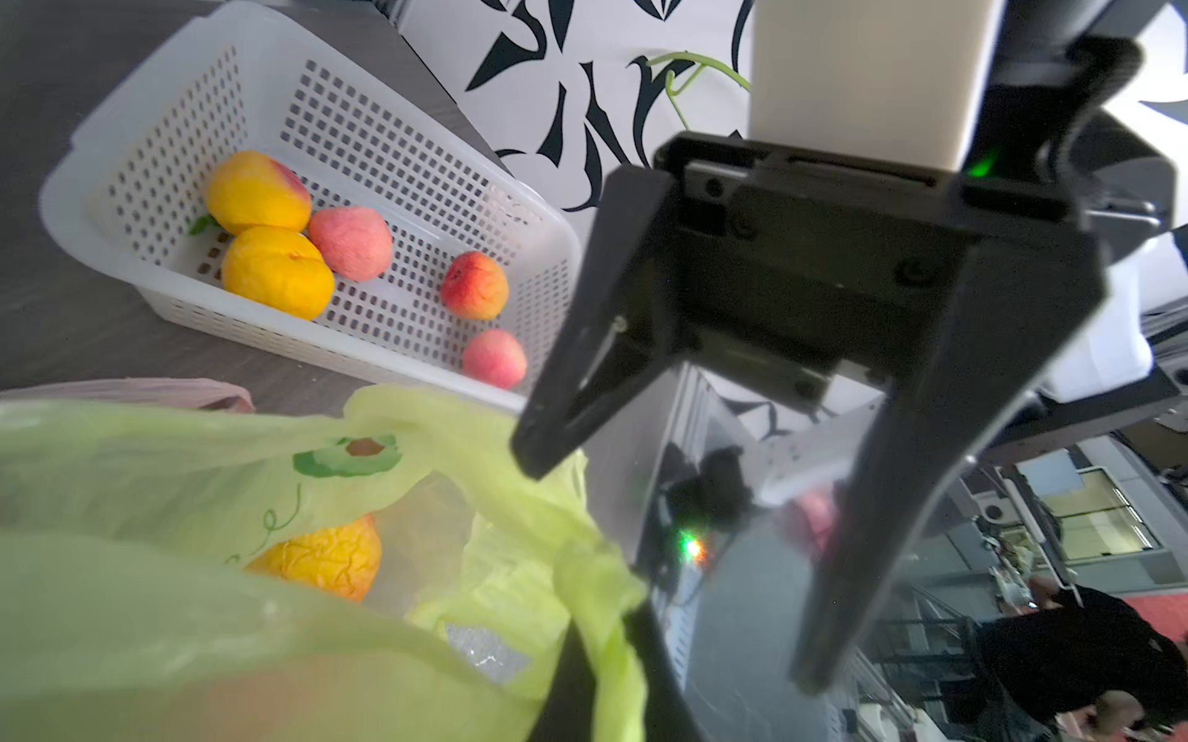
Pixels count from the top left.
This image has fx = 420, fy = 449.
Q1. Is the breadth of the peach seen at <476, 282> smaller than 4 cm? Yes or no?
A1. no

Q2. For this image, determine the depth of the peach seen at <476, 282>. No need to be exact.
A2. 43 cm

Q3. depth of the white basket
No need to be exact.
A3. 33 cm

